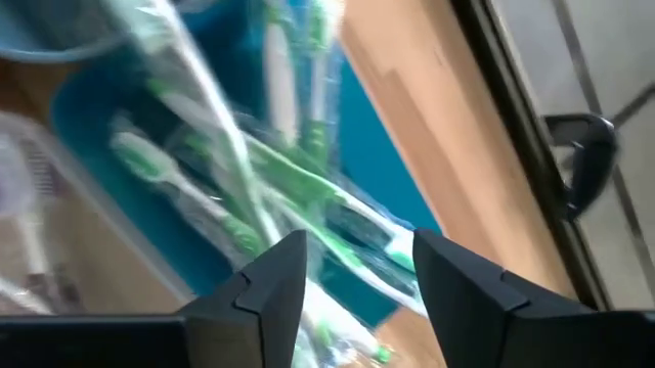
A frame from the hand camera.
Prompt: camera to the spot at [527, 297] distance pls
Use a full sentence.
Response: The estimated depth of the spot at [527, 297] from the camera is 0.062 m.

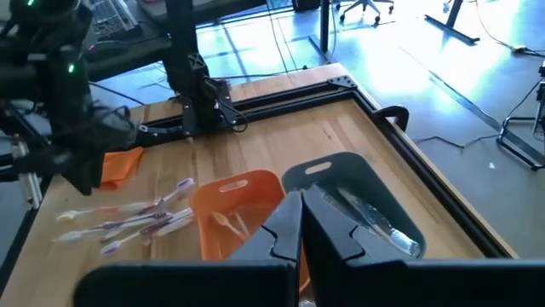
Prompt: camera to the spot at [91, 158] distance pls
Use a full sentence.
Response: The estimated depth of the spot at [91, 158] from the camera is 0.402 m.

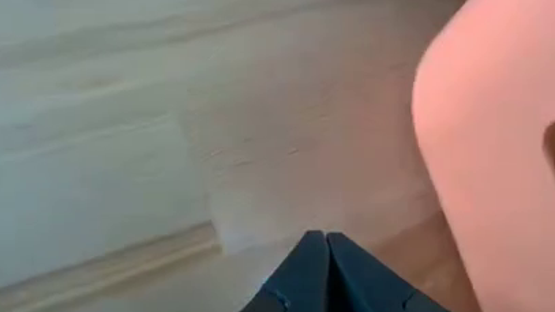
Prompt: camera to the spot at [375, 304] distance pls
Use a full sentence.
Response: The estimated depth of the spot at [375, 304] from the camera is 0.067 m.

